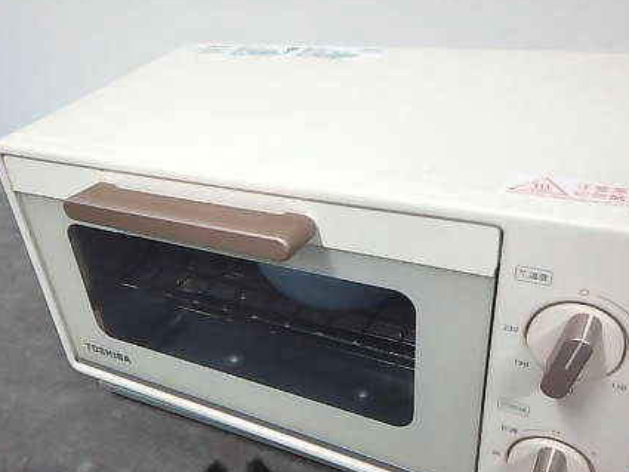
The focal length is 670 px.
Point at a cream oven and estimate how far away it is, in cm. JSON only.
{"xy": [397, 265], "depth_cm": 29.5}
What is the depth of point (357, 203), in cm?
28.6
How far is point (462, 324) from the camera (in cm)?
29.4
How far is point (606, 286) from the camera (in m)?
0.248
